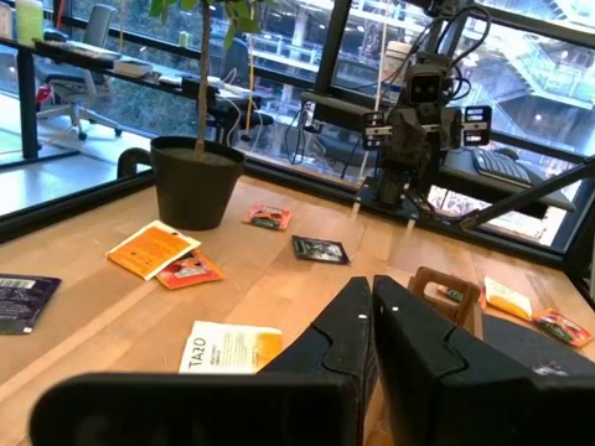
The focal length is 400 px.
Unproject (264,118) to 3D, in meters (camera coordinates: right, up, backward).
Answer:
(-0.212, 0.696, -2.709)

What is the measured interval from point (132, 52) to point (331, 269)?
371.0cm

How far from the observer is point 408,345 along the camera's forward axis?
7.0cm

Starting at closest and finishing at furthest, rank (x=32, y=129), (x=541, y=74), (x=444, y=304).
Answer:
(x=444, y=304) < (x=541, y=74) < (x=32, y=129)

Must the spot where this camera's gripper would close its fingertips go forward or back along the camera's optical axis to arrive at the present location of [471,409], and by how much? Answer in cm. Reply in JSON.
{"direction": "back", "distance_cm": 6.1}

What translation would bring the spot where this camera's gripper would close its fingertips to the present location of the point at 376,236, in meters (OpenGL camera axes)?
(0.111, -0.002, -0.552)

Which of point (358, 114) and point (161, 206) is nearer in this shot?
point (161, 206)

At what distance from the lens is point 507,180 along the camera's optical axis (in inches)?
38.20

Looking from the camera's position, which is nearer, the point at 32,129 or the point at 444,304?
the point at 444,304

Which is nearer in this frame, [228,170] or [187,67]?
[228,170]

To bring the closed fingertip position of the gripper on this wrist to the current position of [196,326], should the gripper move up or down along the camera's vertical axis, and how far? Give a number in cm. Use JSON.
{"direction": "down", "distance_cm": 7.2}

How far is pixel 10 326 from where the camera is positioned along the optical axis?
325mm

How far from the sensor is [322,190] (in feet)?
2.55

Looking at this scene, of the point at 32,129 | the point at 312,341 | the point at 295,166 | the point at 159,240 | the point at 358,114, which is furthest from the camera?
the point at 32,129

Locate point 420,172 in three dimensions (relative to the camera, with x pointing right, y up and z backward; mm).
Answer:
(225, 91, -716)

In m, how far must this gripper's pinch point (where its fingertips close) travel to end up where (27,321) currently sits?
0.33

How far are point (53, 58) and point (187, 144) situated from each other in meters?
2.17

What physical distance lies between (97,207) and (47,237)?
98 millimetres

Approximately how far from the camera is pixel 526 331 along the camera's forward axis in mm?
468

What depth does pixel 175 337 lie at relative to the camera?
13.83 inches

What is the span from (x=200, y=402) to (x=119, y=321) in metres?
0.36

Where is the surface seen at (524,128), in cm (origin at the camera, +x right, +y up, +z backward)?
(138.6, 57.9, -232.4)

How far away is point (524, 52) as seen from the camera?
2.21 meters

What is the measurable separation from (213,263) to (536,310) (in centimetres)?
44.1

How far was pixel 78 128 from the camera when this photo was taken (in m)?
3.65

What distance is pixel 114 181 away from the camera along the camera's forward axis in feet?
1.92

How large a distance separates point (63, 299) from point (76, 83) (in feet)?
12.46
